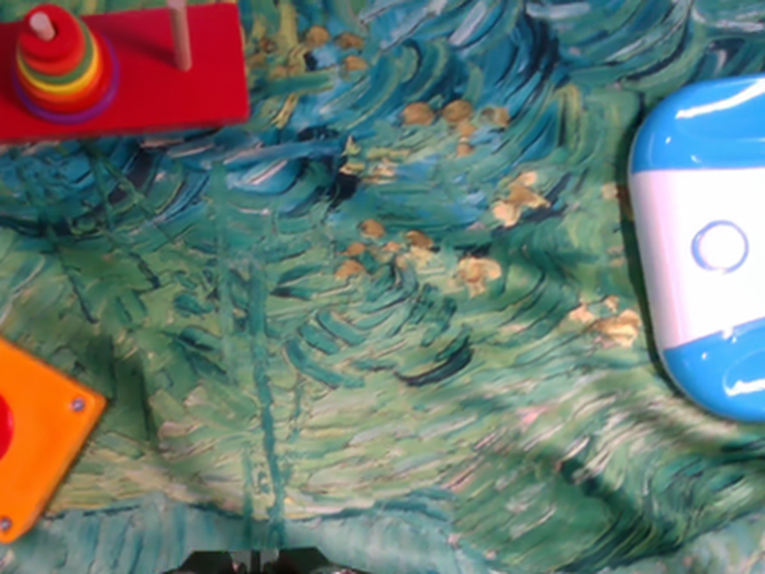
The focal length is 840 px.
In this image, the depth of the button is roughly 42 centimetres.
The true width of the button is 3 centimetres.
